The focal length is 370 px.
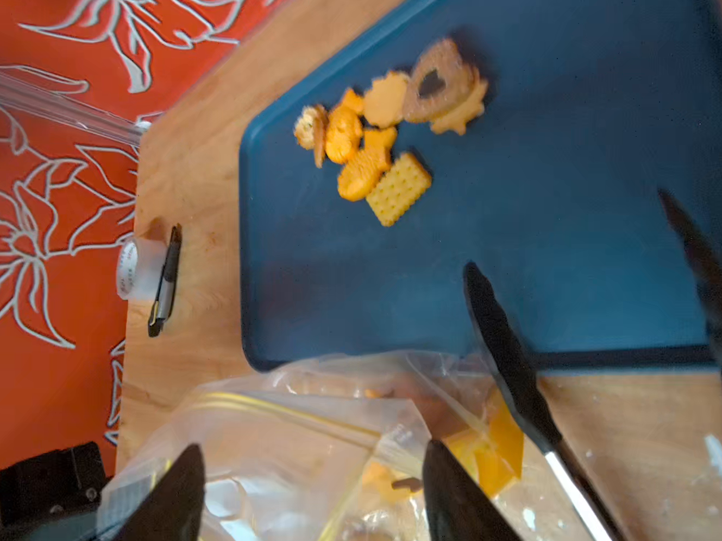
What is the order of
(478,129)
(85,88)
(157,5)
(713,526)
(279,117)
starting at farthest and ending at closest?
(85,88) → (157,5) → (279,117) → (478,129) → (713,526)

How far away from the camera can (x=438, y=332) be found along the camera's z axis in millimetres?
266

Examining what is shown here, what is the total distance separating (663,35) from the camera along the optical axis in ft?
0.680

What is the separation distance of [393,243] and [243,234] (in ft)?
0.654

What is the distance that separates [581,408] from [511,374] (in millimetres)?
45

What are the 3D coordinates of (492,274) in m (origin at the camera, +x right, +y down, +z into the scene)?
(0.082, 0.002, 0.248)

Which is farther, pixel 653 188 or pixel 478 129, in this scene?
pixel 478 129

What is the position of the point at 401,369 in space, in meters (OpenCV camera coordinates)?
(0.026, 0.064, 0.265)

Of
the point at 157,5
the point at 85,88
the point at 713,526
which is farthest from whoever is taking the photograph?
the point at 85,88

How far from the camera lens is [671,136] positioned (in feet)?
0.666

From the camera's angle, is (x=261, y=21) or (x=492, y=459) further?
(x=261, y=21)

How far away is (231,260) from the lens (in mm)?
436

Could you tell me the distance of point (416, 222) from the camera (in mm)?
283

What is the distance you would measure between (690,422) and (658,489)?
34 millimetres

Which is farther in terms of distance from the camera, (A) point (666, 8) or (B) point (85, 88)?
(B) point (85, 88)

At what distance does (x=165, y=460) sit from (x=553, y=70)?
305 millimetres

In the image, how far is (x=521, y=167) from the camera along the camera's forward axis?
243mm

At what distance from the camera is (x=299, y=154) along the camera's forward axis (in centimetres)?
37.1

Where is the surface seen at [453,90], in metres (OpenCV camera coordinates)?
(0.059, -0.111, 0.244)

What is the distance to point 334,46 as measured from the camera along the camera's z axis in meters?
0.360

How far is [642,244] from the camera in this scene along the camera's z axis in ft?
0.677

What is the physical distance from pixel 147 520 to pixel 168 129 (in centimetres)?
66.2

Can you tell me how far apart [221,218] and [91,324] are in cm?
37.6
